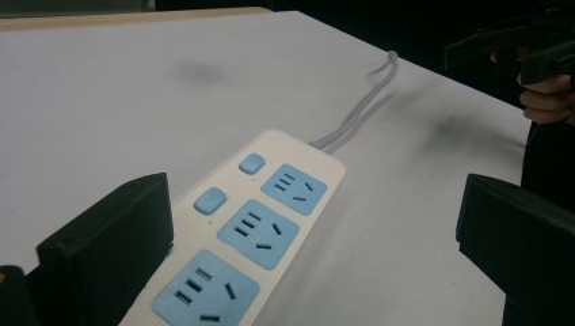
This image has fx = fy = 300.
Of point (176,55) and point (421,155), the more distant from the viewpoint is point (176,55).
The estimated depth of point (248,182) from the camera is 18.5 centimeters.
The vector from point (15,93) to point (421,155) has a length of 37.7 centimeters.
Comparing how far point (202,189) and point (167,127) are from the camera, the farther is point (167,127).
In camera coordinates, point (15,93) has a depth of 24.3 centimeters.
